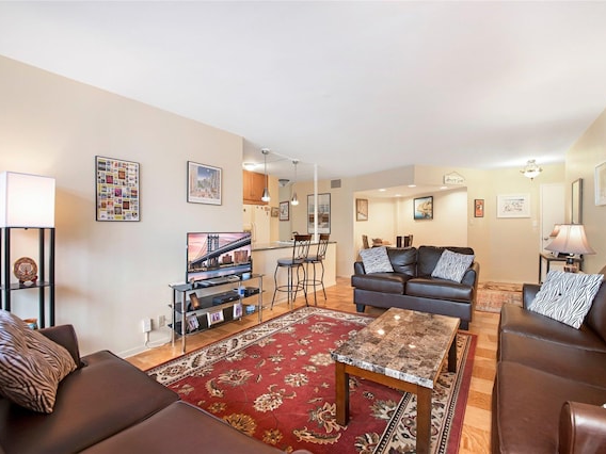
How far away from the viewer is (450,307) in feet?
10.7

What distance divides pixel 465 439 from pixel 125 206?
3196 mm

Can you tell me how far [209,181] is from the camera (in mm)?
3408

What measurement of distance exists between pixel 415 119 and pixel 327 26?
1.86 meters

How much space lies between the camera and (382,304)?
3750mm

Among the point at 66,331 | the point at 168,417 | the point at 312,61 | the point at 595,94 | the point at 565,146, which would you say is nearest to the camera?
the point at 168,417

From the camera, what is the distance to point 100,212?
101 inches

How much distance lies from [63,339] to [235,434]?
1.21 metres

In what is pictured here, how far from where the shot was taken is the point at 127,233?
9.00 feet

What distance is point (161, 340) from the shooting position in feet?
9.74

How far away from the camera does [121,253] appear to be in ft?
8.87

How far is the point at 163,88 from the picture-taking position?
8.26 ft

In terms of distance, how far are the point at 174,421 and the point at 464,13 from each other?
98.9 inches

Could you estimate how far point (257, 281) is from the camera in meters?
4.12

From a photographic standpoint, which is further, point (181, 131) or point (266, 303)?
point (266, 303)

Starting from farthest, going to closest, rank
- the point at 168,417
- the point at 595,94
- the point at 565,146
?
the point at 565,146 → the point at 595,94 → the point at 168,417

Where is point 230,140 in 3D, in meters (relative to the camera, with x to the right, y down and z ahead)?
(-0.92, -1.13, 3.65)

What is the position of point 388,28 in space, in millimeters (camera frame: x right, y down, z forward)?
(532, -1223, 1693)

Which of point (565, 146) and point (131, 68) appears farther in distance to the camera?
point (565, 146)

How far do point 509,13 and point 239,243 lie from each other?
3004 millimetres

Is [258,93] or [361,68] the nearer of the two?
[361,68]

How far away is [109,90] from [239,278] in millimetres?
2203

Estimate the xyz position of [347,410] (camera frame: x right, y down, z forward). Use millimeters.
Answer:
(277, 1134, 1707)
